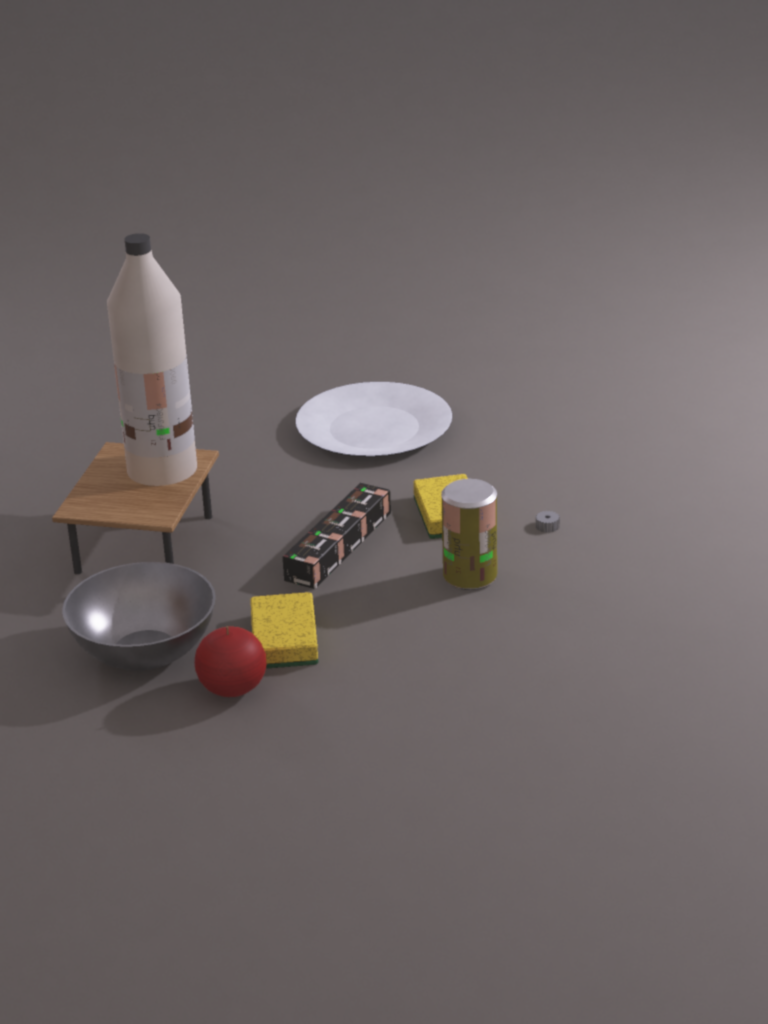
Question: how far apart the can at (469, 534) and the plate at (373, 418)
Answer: 47 cm

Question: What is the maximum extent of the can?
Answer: 13 cm

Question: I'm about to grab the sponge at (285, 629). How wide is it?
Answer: 7 cm

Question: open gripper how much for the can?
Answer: 6 cm

